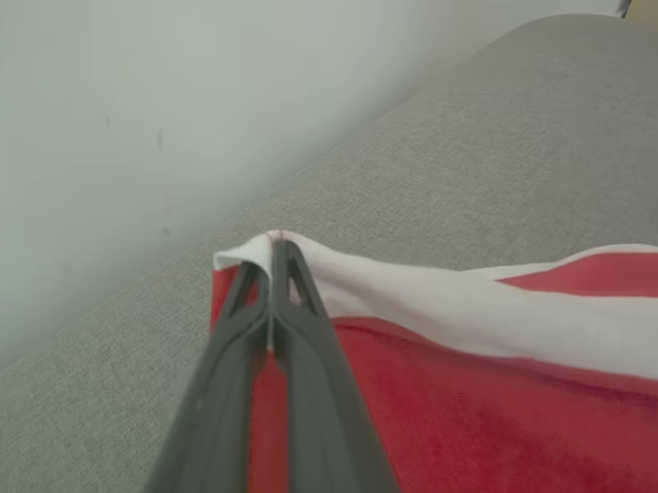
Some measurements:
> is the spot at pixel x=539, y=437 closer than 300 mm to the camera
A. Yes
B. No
A
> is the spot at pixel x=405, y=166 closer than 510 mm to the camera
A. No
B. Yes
B
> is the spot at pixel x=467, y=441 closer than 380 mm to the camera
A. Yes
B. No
A
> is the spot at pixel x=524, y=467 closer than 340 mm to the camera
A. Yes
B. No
A
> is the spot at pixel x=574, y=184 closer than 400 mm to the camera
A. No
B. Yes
B
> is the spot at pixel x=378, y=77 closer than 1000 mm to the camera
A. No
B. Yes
B
